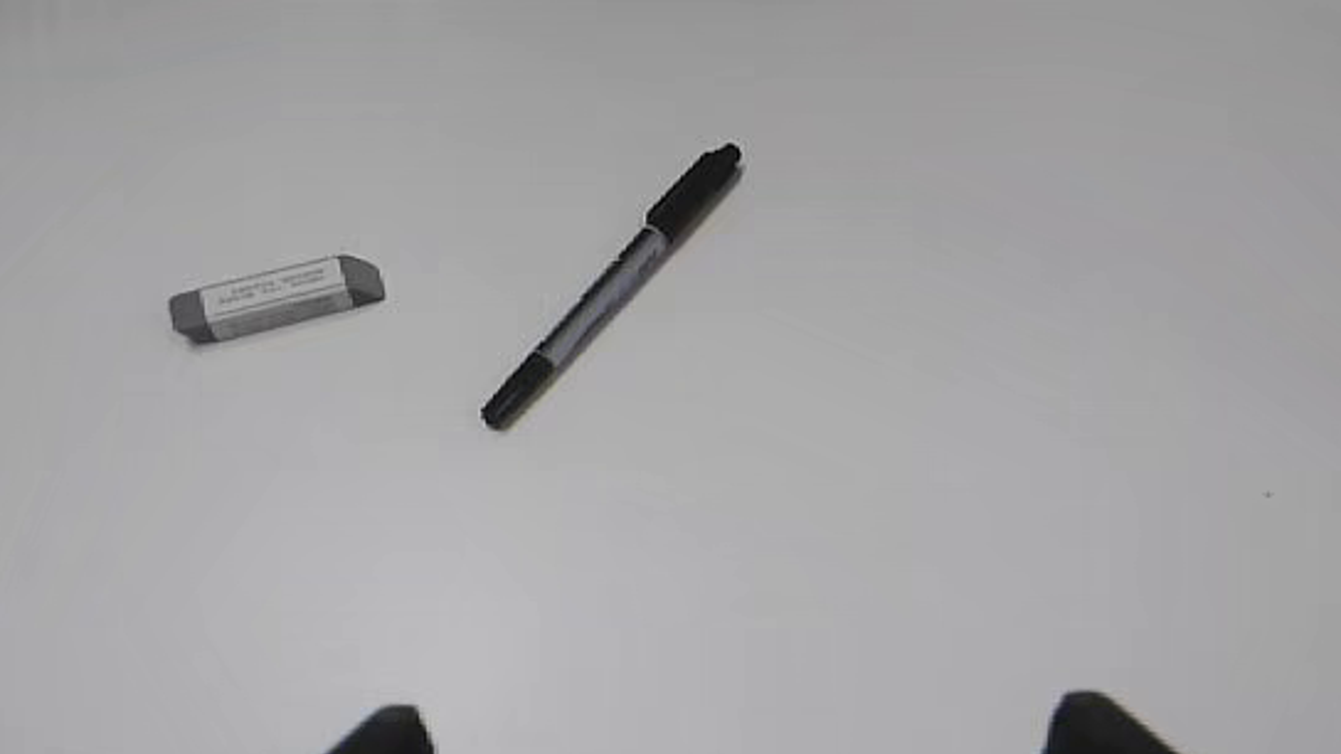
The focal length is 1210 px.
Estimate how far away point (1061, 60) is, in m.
0.465
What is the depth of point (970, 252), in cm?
42.0
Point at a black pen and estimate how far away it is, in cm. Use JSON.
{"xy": [713, 171], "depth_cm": 42.1}
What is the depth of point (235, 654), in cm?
34.4
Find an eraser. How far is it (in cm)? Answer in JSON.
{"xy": [252, 304], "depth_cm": 38.5}
